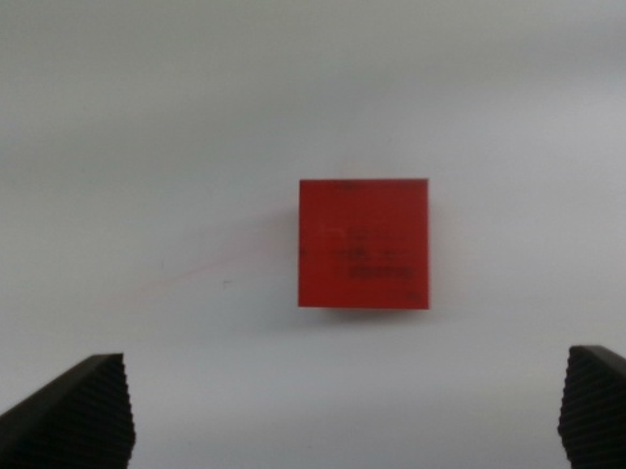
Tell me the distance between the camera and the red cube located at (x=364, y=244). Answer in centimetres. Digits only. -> 23.0
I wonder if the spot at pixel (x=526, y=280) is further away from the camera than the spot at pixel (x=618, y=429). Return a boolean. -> True
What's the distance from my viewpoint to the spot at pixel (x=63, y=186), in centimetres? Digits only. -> 30.6
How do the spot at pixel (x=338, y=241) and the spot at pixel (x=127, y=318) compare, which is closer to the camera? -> spot at pixel (x=338, y=241)
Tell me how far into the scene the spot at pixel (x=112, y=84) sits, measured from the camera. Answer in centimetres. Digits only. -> 30.7
